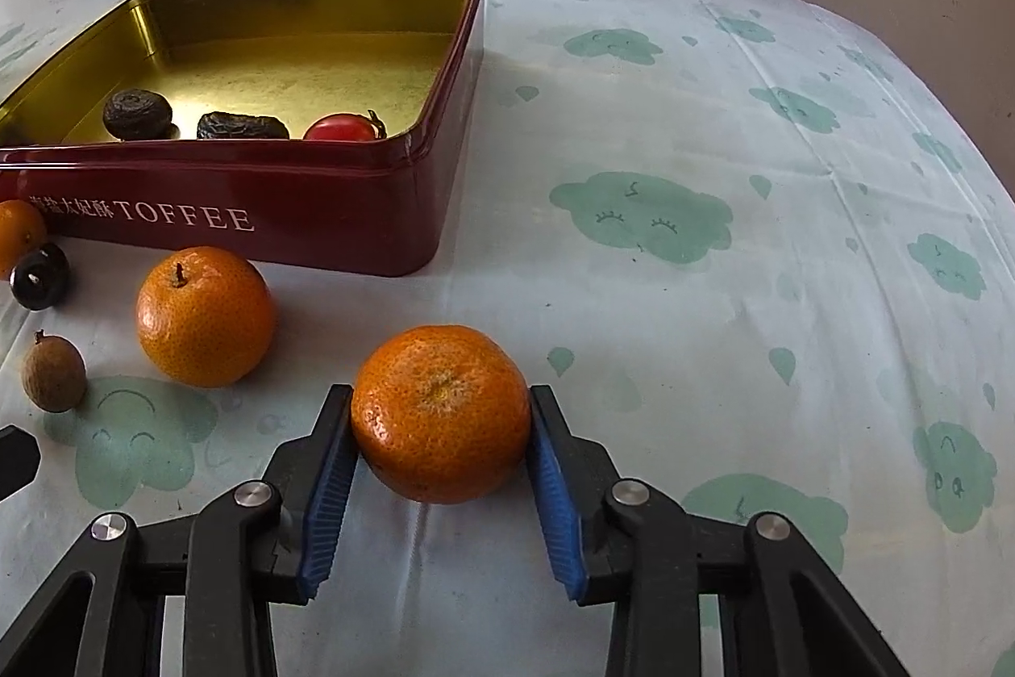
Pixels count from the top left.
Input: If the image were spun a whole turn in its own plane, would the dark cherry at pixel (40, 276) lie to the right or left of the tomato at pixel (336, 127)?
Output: left
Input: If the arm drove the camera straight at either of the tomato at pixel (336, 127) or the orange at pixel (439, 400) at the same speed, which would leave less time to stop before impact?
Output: the orange
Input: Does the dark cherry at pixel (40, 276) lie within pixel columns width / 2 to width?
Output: no
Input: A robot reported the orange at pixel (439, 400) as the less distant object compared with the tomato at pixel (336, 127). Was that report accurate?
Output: yes
